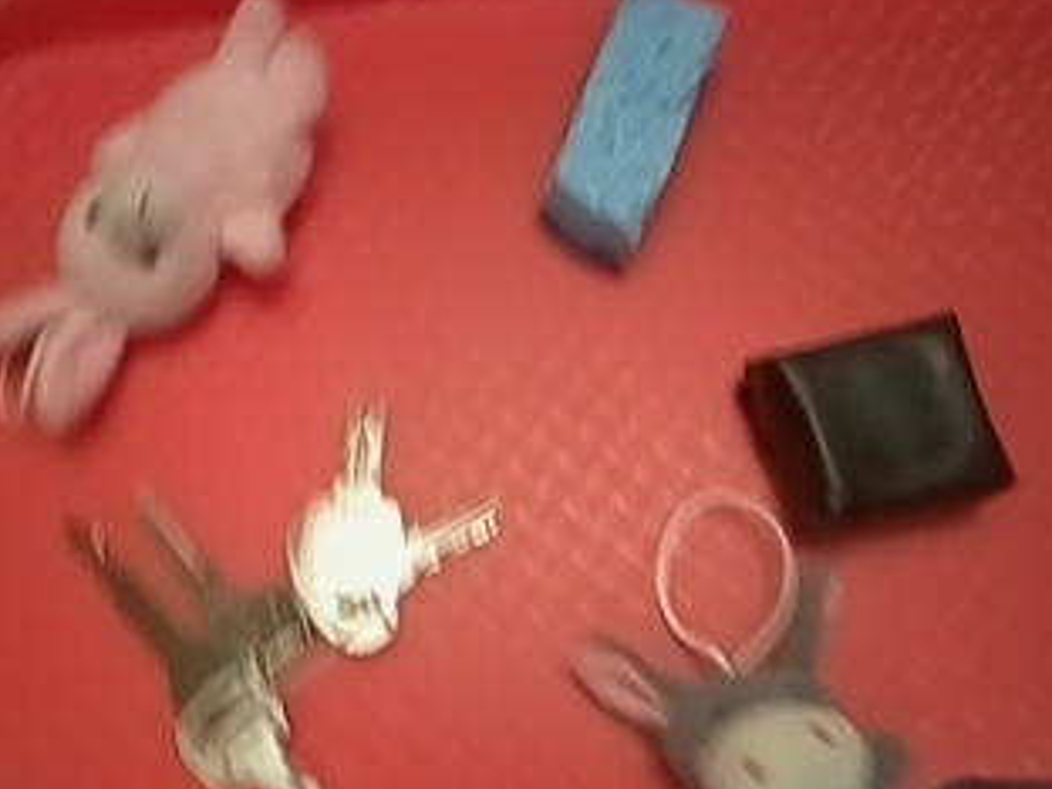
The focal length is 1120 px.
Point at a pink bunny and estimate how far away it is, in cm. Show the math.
Position in the image: (190, 190)
Opposite edges: (95, 156), (217, 278)
Apparent size = sqrt((217 - 95)^2 + (278 - 156)^2) = 173 px
True size: about 4.1 cm
Depth = focal length * true size / apparent size = 1120 * 4.1 / 173 = 26.5 cm
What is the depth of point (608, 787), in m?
0.25
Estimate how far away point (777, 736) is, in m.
0.22
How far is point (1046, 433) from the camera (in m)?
0.26
